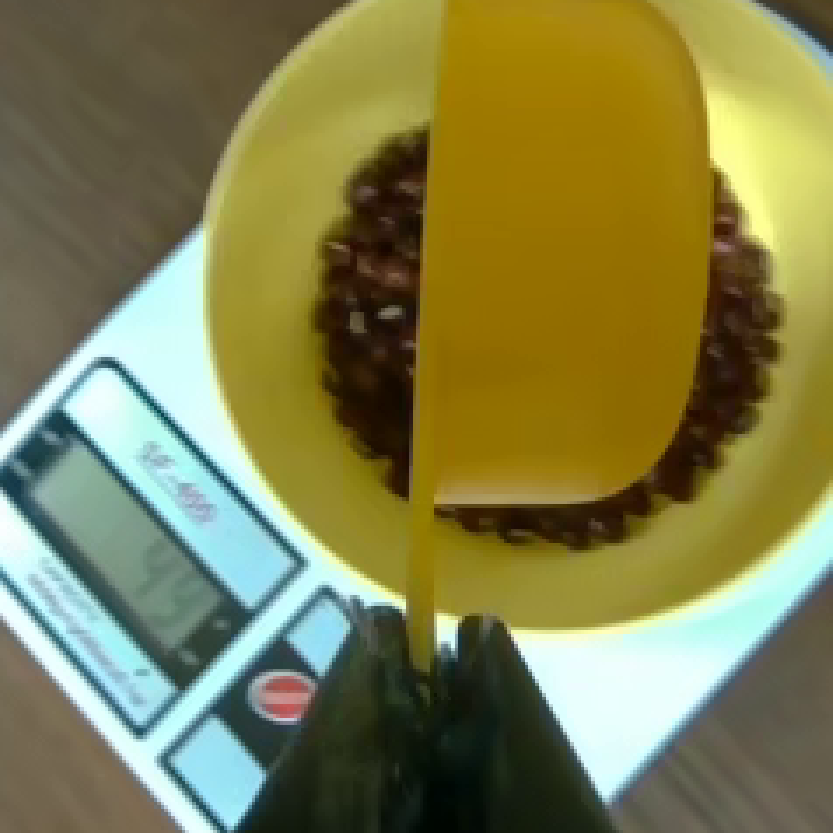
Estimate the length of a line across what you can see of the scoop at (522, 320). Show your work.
True span: about 2.9 cm
Endpoints: (423, 315), (699, 331)
Span in pixels = sqrt((699 - 423)^2 + (331 - 315)^2) = 276 px
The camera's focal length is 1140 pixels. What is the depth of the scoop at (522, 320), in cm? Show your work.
Distance from the camera = focal length * true span / span in pixels = 1140 * 2.9 / 276 = 12.0 cm
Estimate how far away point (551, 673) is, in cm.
23.9
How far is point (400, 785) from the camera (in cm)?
6.9
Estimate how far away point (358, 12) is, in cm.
20.5
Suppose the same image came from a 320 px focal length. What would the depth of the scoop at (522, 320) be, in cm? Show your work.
Distance from the camera = focal length * true span / span in pixels = 320 * 2.9 / 276 = 3.4 cm
